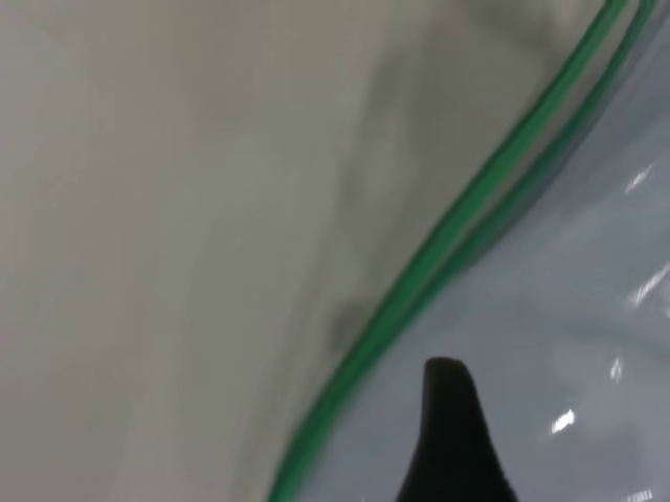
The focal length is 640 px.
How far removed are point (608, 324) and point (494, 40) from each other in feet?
0.505

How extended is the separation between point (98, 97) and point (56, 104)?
2.5 centimetres

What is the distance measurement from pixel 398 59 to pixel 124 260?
0.181 meters

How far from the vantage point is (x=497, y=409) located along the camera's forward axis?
0.311 meters

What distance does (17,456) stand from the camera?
0.341 meters

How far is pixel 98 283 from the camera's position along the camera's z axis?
13.62 inches

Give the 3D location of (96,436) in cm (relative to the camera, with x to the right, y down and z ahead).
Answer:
(-12.8, 9.3, 33.7)

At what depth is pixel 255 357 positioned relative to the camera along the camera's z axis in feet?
1.082

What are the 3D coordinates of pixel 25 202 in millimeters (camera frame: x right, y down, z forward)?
(-174, -31, 357)

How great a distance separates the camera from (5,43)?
1.213 ft

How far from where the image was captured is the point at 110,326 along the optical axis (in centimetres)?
34.3

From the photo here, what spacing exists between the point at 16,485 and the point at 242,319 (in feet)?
0.487

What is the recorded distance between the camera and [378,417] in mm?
318

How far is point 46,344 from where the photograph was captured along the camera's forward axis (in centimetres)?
34.6

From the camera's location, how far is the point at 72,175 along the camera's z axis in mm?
355

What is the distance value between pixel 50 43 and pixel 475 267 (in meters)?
0.267

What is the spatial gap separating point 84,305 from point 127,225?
0.160 feet

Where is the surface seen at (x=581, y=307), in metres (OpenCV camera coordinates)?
(0.115, 0.024, 0.311)
